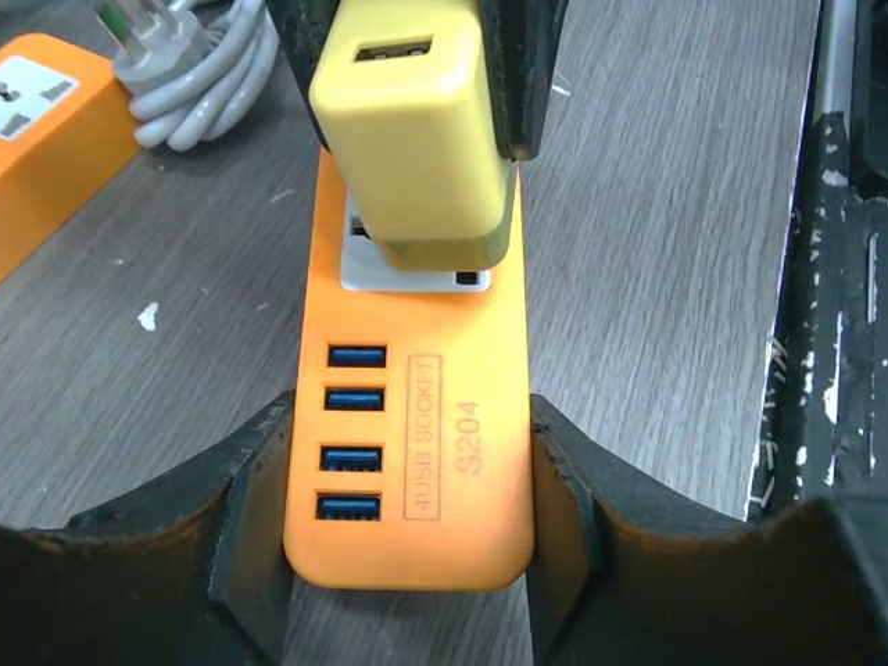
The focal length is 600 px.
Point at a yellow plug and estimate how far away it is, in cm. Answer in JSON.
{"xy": [400, 103], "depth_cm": 8.5}
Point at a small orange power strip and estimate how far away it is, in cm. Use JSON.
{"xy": [408, 514], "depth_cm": 11.5}
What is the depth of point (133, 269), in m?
0.206
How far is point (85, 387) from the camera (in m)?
0.185
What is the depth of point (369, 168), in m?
0.096
